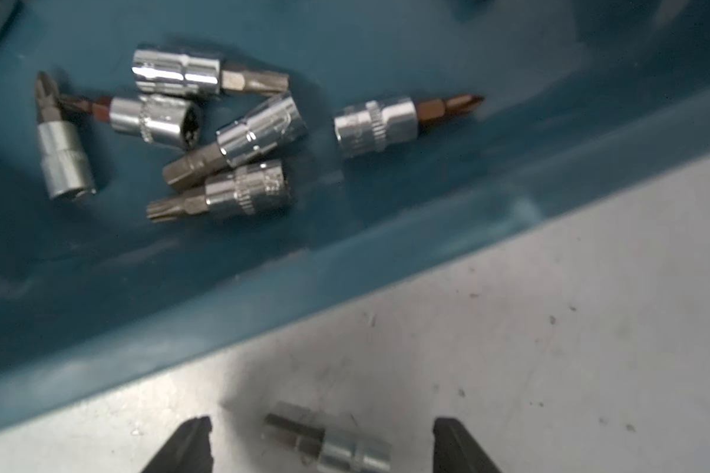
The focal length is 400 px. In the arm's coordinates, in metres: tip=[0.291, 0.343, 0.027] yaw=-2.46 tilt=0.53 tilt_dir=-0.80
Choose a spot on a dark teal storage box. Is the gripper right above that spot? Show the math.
Dark teal storage box: pixel (695, 10)
Where the gripper would land: (328, 420)
Offset right in the picture ≈ 0.091 m
Offset up in the picture ≈ 0.099 m
Picture right, in the arm's axes = (cos(yaw), sin(yaw)) = (cos(-2.46), sin(-2.46)) = (-0.777, -0.630)
Picture up, in the arm's axes = (-sin(yaw), cos(yaw)) = (0.630, -0.777)
Move = offset right * picture right + offset up * picture up = 0.091 * (-0.777, -0.630) + 0.099 * (0.630, -0.777) = (-0.008, -0.134) m
Goal = tip + move = (0.291, 0.343) + (-0.008, -0.134) = (0.283, 0.209) m
Length of the move = sqrt((-0.008)^2 + (-0.134)^2) = 0.134 m
Lined up (within 0.02 m)? 0.134 >= 0.02, so no
